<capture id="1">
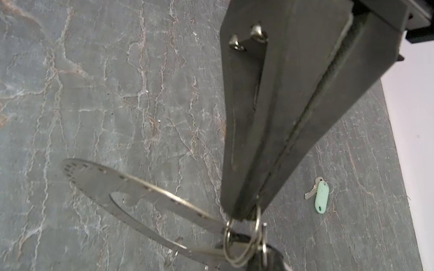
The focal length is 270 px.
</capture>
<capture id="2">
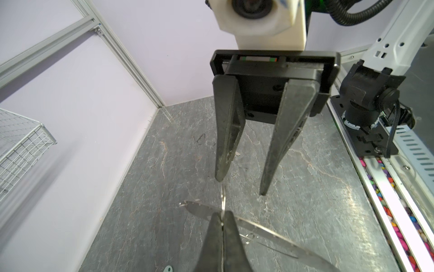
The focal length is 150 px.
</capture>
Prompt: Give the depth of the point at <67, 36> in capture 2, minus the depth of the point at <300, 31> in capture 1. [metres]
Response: 0.405

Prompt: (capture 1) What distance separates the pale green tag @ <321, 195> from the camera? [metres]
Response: 0.399

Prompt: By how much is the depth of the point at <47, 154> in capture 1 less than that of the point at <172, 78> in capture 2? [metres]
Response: 0.477

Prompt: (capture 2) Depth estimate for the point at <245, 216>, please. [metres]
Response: 0.359

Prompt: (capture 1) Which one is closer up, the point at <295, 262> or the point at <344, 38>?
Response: point at <344, 38>

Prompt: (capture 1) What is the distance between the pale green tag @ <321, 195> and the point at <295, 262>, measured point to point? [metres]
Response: 0.104

